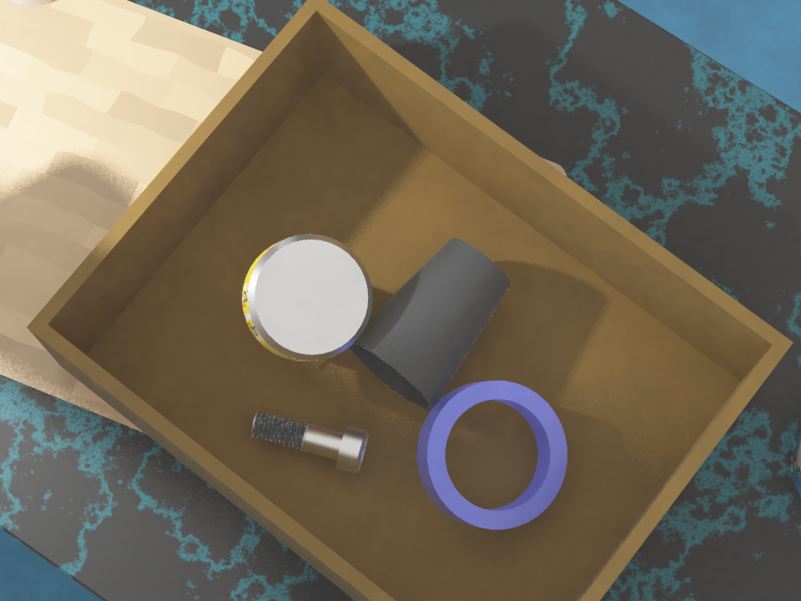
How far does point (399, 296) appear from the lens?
1.25 metres

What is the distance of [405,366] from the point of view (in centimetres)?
121.9

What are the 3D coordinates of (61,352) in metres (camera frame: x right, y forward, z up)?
(-0.221, 1.179, -0.034)

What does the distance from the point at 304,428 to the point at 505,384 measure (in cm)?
14.4

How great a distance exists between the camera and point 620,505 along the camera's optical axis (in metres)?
1.27

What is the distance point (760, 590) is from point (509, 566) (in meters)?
0.18

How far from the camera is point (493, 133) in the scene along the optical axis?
3.988 ft

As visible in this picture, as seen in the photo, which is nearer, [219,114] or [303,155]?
[219,114]

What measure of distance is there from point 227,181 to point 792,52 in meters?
1.19

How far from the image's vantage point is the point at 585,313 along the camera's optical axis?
1305 mm

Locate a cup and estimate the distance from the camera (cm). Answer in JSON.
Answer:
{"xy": [432, 323], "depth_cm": 123.0}

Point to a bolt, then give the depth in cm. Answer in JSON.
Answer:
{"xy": [314, 439], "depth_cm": 125.7}

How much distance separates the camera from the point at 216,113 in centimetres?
122.0

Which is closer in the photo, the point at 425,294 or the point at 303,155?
the point at 425,294

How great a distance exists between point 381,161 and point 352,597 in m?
0.32

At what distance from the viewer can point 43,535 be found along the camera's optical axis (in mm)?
1273

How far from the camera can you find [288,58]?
4.116 ft

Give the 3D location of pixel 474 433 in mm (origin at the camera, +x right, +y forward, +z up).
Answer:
(52, 1283, -94)
